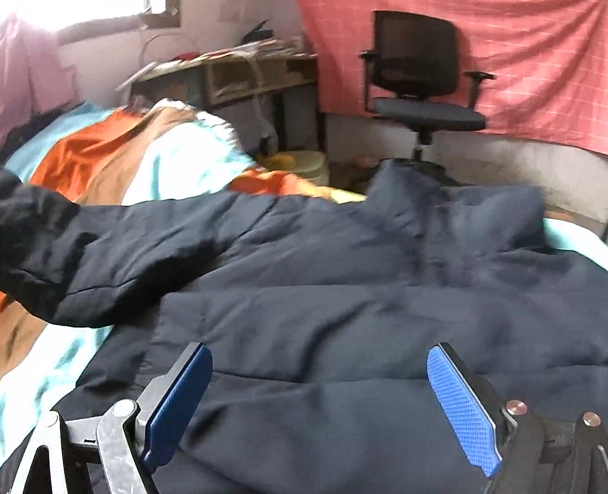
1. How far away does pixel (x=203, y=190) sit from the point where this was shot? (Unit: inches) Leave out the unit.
15.6
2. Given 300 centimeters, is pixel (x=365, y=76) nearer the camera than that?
yes
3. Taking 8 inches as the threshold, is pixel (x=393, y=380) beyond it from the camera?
no
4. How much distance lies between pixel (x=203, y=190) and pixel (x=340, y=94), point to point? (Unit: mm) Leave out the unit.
1407
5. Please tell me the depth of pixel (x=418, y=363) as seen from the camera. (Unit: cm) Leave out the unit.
18.0
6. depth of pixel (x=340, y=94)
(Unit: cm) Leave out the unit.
151.8
